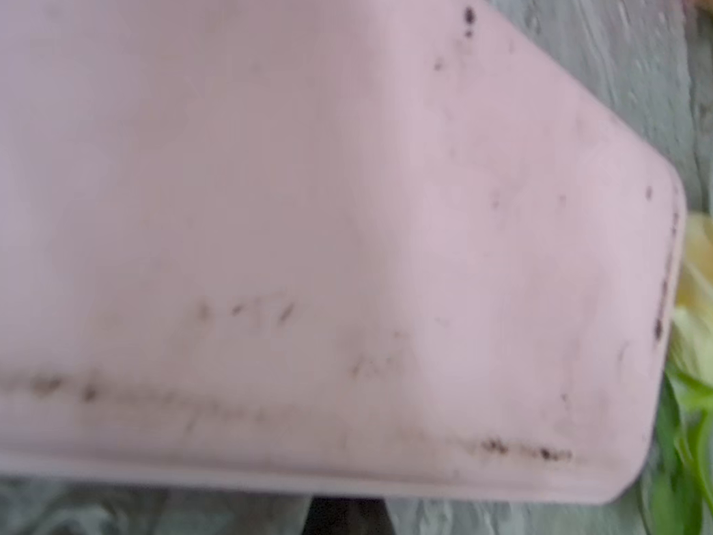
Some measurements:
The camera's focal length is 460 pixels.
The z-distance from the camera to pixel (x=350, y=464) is 74 millimetres.
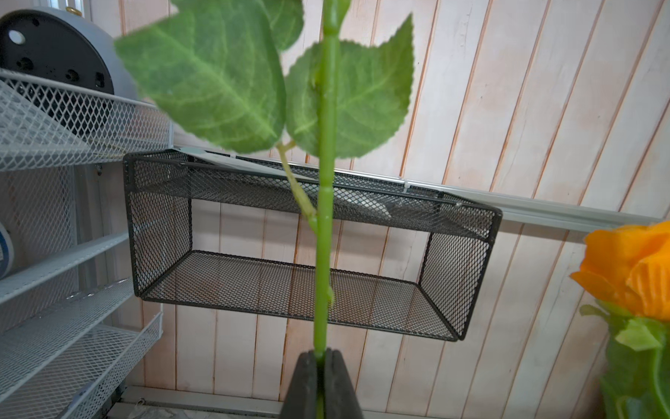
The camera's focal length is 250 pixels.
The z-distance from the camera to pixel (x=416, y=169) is 375 millimetres.
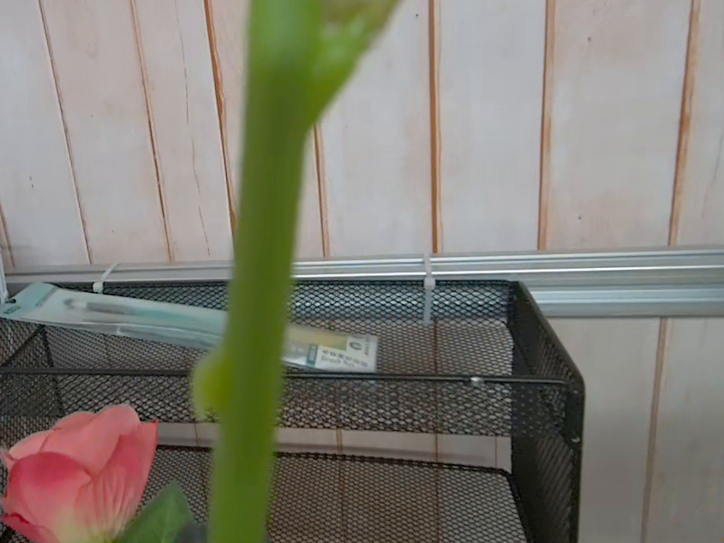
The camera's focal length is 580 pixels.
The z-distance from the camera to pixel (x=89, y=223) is 404 millimetres.
